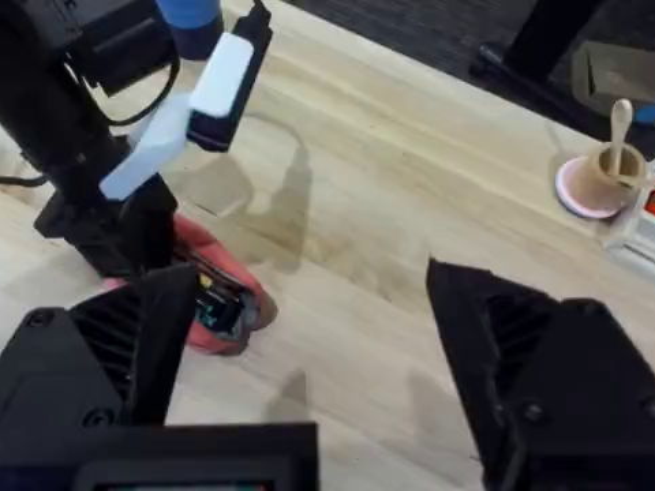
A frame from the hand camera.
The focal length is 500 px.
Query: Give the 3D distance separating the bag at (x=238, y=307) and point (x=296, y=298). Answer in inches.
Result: ~3.1 inches.
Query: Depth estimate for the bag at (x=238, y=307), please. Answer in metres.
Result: ~0.484 metres.
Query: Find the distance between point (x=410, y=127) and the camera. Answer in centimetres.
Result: ~62.8 centimetres.
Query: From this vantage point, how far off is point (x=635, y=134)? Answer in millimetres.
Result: ~1693 millimetres.
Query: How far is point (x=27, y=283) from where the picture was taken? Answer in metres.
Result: ~0.524 metres.
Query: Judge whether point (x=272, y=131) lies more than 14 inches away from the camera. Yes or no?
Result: Yes.
